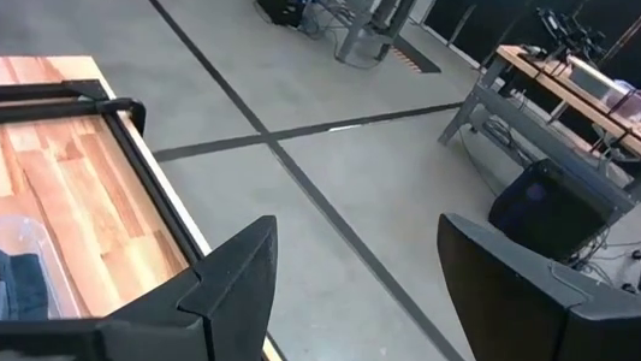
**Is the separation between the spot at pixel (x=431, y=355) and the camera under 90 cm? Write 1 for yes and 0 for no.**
0

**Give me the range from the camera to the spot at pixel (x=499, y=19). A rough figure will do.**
462 cm

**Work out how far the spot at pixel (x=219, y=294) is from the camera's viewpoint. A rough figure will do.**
7 cm

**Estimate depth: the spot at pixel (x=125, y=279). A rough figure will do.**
53 cm

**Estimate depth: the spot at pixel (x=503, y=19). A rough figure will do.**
459 cm

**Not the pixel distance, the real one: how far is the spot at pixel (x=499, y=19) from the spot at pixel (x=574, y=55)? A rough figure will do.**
232 cm

